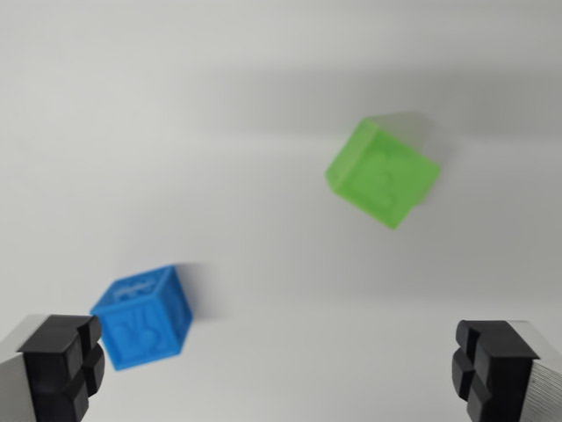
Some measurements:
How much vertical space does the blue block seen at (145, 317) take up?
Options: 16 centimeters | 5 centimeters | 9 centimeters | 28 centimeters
5 centimeters
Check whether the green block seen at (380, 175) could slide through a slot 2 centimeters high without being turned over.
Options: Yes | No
No
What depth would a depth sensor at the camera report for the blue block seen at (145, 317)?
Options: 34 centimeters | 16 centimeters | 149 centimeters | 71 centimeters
34 centimeters
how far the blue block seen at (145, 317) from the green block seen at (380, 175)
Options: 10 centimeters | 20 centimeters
20 centimeters
